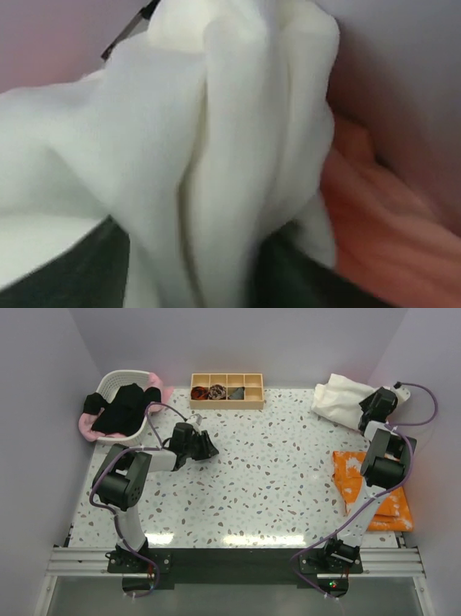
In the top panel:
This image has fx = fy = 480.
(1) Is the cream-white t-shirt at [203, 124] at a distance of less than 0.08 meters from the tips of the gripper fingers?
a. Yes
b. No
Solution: a
